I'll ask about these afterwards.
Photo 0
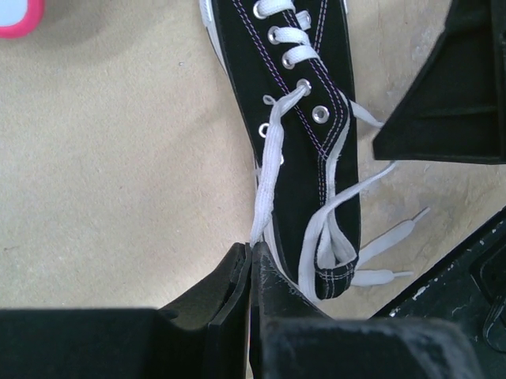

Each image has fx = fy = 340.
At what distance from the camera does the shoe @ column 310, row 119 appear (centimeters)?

Somewhere near 19.1 cm.

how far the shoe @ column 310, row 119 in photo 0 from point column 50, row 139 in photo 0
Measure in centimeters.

It comes to 15.3 cm.

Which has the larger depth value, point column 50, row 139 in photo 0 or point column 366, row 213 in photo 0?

Point column 366, row 213 in photo 0, I'd say.

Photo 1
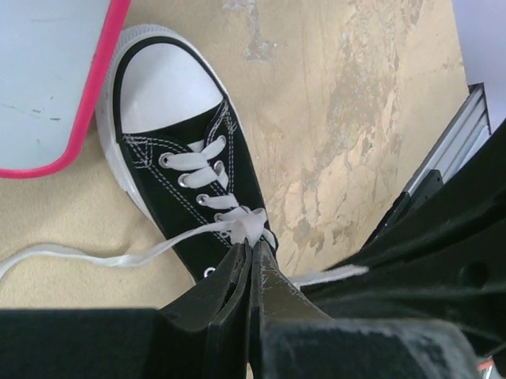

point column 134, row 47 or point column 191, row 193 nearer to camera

Point column 134, row 47, I think.

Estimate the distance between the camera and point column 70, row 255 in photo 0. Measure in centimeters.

Its depth is about 21.0 cm.

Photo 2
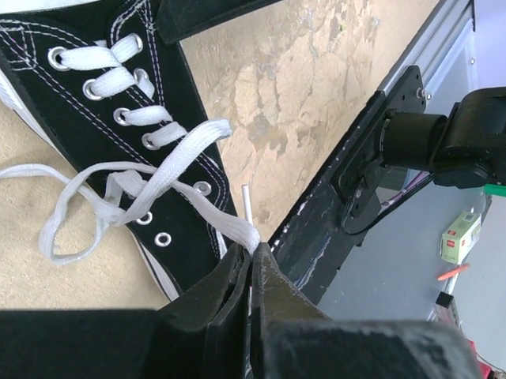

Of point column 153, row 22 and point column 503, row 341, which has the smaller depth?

The closer one is point column 153, row 22.

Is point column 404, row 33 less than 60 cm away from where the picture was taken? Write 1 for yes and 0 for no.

1

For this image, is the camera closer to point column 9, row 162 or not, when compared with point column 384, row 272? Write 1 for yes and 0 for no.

1

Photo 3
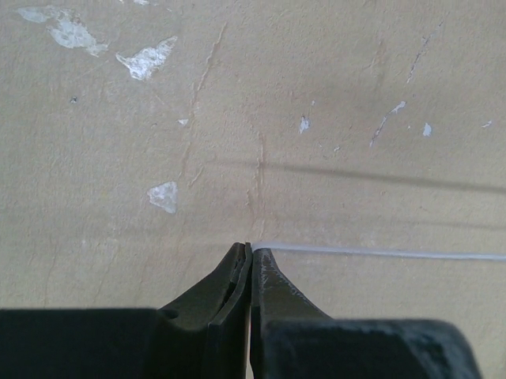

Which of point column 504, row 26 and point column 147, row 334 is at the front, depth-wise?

The closer one is point column 147, row 334.

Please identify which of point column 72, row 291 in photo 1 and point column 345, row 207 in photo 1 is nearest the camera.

Point column 72, row 291 in photo 1, I think.

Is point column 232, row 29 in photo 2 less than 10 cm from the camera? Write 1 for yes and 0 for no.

0

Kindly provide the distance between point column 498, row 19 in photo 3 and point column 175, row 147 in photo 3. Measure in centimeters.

Around 18.9 cm.

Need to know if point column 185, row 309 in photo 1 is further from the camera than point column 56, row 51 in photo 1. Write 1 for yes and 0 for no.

0

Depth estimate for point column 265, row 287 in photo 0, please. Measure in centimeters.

The depth is 9.1 cm.

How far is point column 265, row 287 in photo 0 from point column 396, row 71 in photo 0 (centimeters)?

Straight line: 21.9 cm.

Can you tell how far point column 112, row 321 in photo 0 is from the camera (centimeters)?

3.3 cm or so.

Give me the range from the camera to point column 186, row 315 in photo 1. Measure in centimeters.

Point column 186, row 315 in photo 1 sits about 7.0 cm away.

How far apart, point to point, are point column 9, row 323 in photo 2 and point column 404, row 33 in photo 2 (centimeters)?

Estimated: 46.4 cm.

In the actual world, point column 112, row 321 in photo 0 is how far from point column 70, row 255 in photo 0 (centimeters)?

Straight line: 20.4 cm.

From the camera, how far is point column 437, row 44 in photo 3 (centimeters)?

Roughly 17.8 cm.

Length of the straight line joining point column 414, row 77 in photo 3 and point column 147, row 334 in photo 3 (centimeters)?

About 19.4 cm.

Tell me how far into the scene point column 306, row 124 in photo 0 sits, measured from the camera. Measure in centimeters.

Depth: 19.2 cm.

